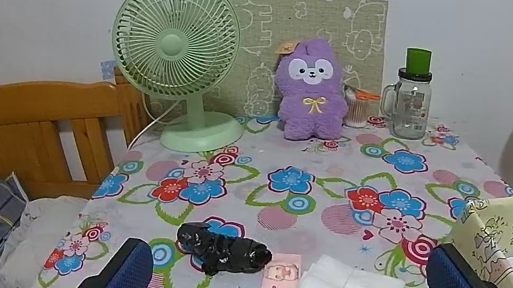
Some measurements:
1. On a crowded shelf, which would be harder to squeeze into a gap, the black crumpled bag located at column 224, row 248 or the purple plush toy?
the purple plush toy
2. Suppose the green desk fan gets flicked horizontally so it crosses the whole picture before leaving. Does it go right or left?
right
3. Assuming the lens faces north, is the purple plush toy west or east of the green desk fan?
east
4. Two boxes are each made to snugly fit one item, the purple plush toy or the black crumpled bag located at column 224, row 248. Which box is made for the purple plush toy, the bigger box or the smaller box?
the bigger box
